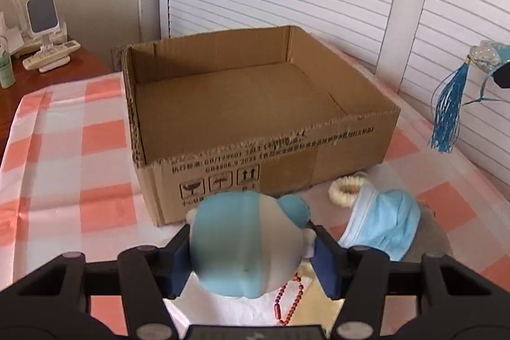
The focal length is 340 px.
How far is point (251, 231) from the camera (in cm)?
10.9
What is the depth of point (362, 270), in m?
0.08
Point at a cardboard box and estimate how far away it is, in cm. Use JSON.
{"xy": [264, 109], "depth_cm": 40.5}
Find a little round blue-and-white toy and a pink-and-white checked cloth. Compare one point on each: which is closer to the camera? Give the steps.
Little round blue-and-white toy: at (249, 239), depth ≈ 10.8 cm
Pink-and-white checked cloth: at (66, 191), depth ≈ 30.0 cm
Comparison: 10.8 < 30.0
Answer: little round blue-and-white toy
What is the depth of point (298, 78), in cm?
47.2
